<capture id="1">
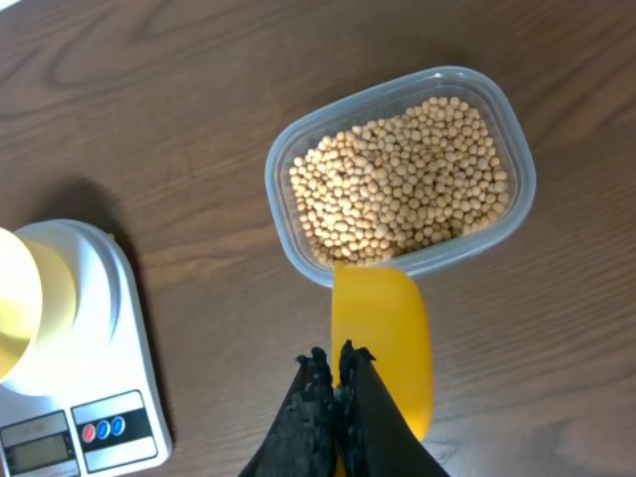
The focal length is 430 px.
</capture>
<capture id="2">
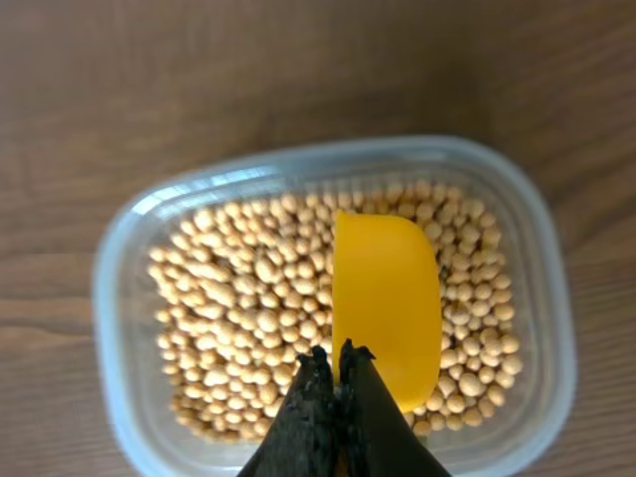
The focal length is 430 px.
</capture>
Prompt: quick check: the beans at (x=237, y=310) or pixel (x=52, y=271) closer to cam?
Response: beans at (x=237, y=310)

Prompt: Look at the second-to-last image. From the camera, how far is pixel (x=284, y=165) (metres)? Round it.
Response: 0.29

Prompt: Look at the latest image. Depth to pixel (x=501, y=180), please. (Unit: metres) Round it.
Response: 0.14

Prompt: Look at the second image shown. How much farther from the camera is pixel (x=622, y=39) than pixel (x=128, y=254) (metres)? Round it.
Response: 0.05

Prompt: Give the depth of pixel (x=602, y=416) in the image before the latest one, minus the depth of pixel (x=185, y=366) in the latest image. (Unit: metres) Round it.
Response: 0.11

